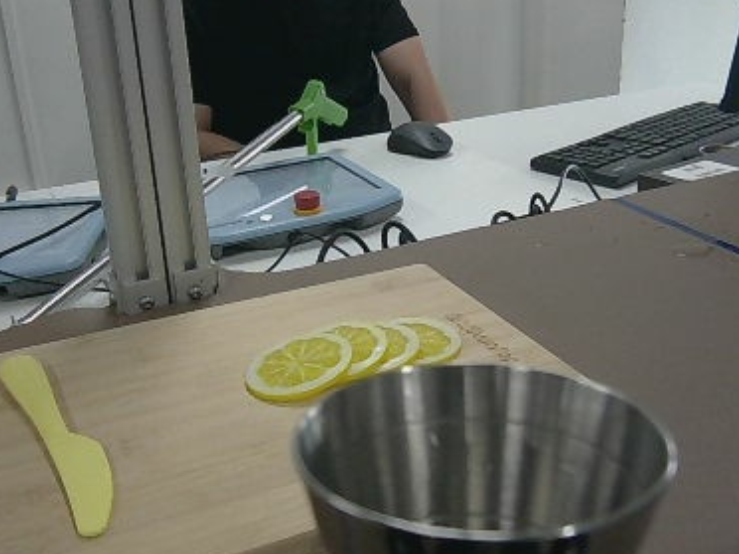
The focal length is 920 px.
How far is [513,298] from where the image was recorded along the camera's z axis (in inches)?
24.70

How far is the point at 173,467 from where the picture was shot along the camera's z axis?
1.407 ft

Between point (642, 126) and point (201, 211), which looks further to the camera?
point (642, 126)

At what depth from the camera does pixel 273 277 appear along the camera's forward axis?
0.660m

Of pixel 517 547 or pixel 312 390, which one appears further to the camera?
pixel 312 390

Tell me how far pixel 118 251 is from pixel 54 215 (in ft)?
1.645

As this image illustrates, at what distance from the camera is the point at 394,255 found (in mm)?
711

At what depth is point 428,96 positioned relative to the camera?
174.0 cm

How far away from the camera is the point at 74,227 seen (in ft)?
3.337

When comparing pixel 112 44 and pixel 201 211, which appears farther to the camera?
pixel 201 211

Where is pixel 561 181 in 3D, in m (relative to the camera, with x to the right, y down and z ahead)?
(0.243, -0.121, 1.164)

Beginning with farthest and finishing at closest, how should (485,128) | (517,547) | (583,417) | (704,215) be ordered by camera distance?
(485,128) > (704,215) > (583,417) > (517,547)

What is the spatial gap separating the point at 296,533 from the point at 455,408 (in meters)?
0.196

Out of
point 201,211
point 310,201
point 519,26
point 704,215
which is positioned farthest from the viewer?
point 519,26

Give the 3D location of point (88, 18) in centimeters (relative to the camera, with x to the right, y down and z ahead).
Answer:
(-16.4, -15.1, 54.4)

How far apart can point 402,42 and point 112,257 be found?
1244mm

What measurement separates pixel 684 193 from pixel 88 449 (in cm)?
58.0

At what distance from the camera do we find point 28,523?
39.6 centimetres

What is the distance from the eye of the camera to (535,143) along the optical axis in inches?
54.23

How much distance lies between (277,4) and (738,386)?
1.362 metres

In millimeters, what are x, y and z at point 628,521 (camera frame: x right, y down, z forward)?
(47, 45, 168)

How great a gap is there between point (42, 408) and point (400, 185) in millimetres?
783

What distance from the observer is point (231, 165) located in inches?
42.90
